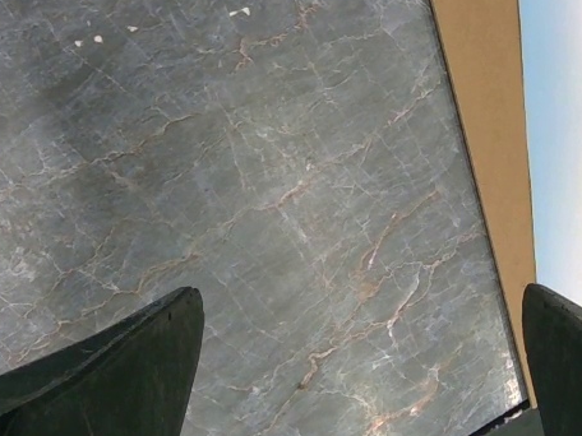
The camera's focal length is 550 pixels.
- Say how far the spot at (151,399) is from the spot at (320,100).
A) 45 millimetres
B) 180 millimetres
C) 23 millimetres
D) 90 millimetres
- B)
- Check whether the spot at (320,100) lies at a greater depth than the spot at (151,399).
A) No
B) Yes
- B)
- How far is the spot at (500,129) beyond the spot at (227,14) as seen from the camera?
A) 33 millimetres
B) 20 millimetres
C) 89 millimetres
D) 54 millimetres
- D)
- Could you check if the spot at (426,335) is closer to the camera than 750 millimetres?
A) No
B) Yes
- B)
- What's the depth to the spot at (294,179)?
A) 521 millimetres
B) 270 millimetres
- B)
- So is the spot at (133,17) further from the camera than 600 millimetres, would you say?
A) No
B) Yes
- A)
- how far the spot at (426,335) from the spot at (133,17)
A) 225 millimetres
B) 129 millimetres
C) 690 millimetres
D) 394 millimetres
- A)
